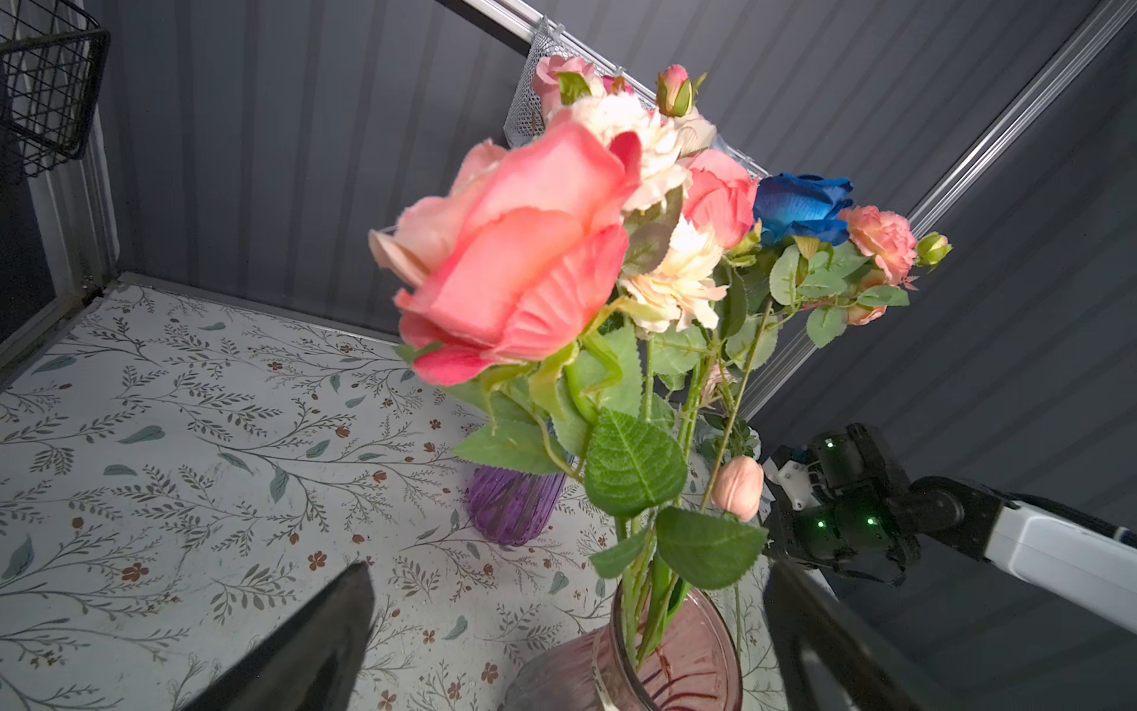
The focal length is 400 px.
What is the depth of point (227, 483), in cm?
40.1
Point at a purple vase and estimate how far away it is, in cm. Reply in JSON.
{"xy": [511, 497], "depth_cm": 44.8}
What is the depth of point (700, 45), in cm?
52.3
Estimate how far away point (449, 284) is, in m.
0.085
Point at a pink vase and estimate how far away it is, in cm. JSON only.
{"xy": [582, 677], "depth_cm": 28.6}
